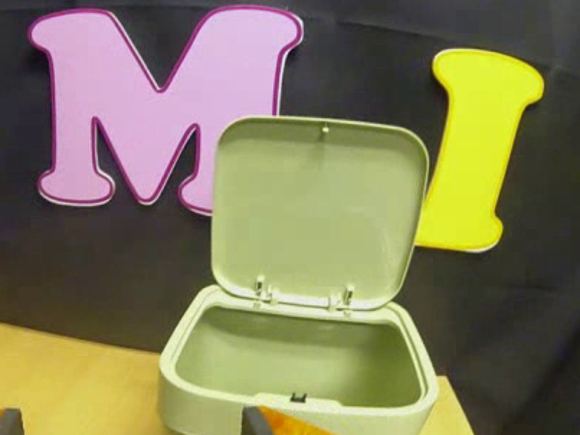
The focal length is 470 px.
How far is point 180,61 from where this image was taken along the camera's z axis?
1.761ft

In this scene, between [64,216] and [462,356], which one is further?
[462,356]

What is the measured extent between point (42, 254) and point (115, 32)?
1.345 ft

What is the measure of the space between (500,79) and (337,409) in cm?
50.6

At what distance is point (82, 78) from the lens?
0.534 meters

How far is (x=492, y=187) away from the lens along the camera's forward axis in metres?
0.611

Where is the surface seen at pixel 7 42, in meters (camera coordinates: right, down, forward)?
(-0.362, -0.280, 0.504)

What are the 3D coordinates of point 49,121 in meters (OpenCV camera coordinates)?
(-0.317, -0.152, 0.555)

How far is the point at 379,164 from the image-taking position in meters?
0.413

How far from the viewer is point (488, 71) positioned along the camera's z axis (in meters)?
0.548

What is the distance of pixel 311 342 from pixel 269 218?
0.530ft

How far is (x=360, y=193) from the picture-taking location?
42.4 cm

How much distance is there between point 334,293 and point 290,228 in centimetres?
8.8

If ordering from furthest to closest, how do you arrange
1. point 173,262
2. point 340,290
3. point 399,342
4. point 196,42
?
1. point 173,262
2. point 196,42
3. point 340,290
4. point 399,342

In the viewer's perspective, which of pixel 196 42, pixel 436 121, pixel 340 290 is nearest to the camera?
pixel 340 290

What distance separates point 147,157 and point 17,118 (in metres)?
0.199

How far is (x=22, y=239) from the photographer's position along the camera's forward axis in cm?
64.4

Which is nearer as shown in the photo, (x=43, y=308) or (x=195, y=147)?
(x=195, y=147)

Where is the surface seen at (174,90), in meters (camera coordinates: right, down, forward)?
(-0.136, -0.182, 0.549)

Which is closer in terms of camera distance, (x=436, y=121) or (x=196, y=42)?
(x=196, y=42)

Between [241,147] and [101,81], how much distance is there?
0.856 feet

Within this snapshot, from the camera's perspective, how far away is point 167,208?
2.027ft

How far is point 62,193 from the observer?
60.1cm
